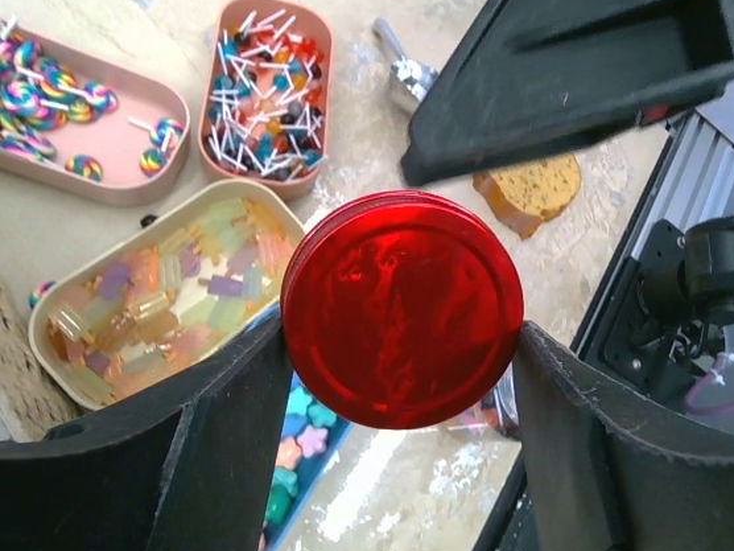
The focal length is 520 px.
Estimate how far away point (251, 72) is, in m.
0.465
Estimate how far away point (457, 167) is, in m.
0.129
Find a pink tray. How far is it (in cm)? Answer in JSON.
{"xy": [309, 24], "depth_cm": 49.0}
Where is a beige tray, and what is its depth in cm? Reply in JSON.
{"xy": [86, 394], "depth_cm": 32.7}
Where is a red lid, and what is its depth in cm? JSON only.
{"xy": [403, 291], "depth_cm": 12.8}
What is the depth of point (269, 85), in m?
0.475
